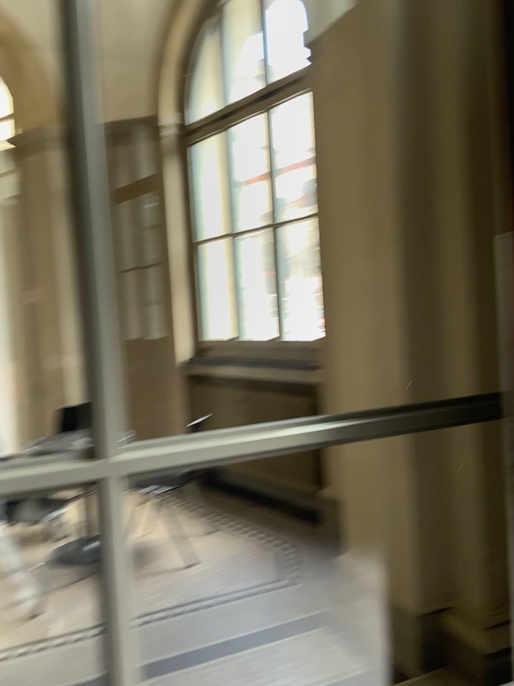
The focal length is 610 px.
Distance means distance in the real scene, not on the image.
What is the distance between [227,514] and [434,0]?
10.9 feet

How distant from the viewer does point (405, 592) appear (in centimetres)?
258

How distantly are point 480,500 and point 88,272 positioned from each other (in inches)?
70.7

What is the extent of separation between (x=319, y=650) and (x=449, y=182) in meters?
2.02

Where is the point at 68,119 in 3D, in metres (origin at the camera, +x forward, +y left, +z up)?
(1.34, 0.42, 0.49)

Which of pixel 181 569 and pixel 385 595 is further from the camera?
pixel 181 569

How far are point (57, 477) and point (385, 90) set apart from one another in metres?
1.96

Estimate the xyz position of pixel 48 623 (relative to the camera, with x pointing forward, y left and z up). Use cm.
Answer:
(300, 102, -137)

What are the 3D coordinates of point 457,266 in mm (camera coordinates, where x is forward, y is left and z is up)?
(2398, -785, 300)

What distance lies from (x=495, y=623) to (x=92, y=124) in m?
2.27

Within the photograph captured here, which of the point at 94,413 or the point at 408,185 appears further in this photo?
the point at 408,185

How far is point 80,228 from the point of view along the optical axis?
1362 millimetres

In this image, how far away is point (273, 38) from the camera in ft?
13.8

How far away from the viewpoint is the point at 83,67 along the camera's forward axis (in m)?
1.33

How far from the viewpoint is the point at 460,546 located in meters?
2.45

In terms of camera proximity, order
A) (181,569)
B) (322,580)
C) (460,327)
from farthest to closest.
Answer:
(181,569)
(322,580)
(460,327)

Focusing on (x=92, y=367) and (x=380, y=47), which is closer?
(x=92, y=367)

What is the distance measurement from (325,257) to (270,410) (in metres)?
1.98

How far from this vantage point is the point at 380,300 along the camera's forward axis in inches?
102

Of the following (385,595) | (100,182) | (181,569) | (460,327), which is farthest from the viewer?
(181,569)

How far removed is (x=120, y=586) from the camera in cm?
139

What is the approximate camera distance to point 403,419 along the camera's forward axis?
5.66 ft

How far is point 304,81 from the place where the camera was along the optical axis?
404 cm
